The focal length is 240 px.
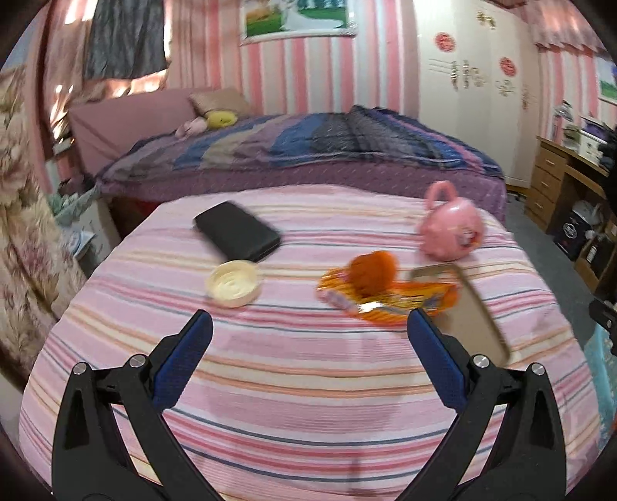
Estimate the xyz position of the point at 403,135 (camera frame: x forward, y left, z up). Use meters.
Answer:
(0.921, -0.422, 0.486)

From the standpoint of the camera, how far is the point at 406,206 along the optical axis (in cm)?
37.9

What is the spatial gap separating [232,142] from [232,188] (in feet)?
0.825

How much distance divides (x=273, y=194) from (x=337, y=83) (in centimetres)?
248.9

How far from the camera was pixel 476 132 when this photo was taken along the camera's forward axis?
1.690 metres

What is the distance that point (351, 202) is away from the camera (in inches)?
15.17

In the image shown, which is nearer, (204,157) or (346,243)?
(346,243)

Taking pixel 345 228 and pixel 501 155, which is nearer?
pixel 345 228

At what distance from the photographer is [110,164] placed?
1.025 meters

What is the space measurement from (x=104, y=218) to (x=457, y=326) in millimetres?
1585

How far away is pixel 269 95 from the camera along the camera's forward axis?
2.357 metres

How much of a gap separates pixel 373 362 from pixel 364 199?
0.920 ft

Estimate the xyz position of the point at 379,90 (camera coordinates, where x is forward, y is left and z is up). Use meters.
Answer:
(2.163, -0.792, 1.724)

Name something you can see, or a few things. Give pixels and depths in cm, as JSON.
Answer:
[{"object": "orange wrapper", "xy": [386, 296], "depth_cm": 23.9}, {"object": "striped bed", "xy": [269, 385], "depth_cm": 16.7}]

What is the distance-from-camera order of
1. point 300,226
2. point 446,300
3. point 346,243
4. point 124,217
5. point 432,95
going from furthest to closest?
point 432,95
point 124,217
point 300,226
point 346,243
point 446,300

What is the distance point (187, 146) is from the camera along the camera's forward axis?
3.426 ft

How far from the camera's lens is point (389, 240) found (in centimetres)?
31.7

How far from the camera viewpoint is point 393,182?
0.789 meters
